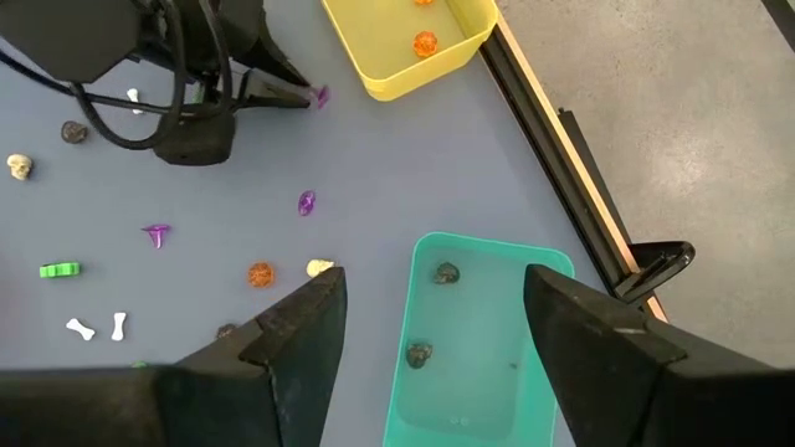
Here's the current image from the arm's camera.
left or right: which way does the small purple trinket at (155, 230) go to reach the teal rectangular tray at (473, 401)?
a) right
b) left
a)
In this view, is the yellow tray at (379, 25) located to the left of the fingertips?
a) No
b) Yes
b)
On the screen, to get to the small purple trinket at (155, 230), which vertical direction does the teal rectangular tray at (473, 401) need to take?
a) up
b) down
a)
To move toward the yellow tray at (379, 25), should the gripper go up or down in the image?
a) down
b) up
b)
